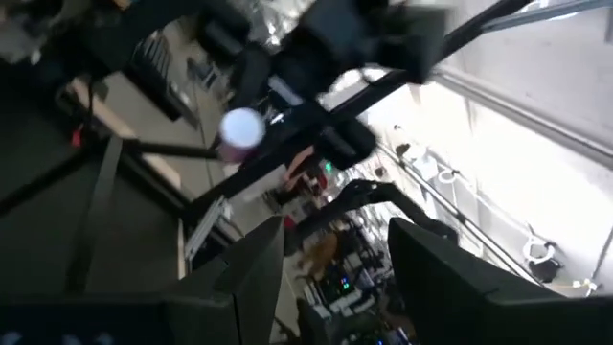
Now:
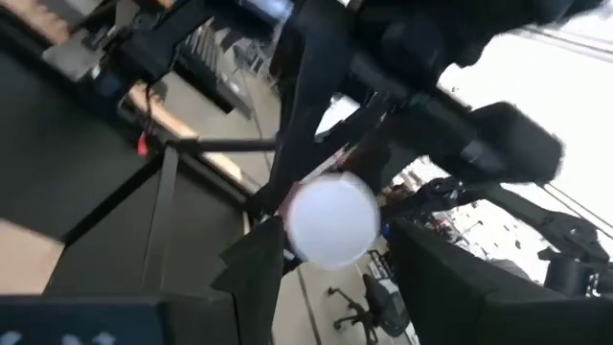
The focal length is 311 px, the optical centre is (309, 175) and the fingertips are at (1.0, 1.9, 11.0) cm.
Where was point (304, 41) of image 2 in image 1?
[246, 65]
